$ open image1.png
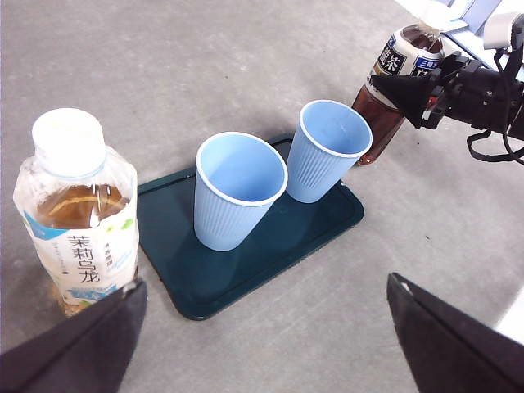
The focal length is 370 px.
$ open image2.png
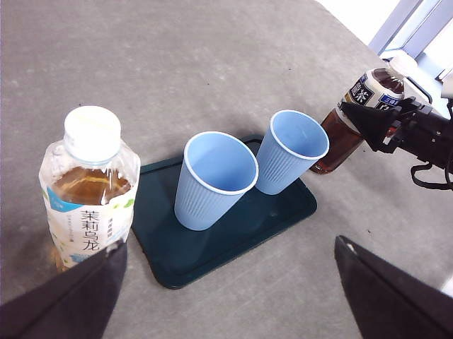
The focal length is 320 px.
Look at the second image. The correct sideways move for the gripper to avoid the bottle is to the right.
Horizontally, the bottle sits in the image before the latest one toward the left.
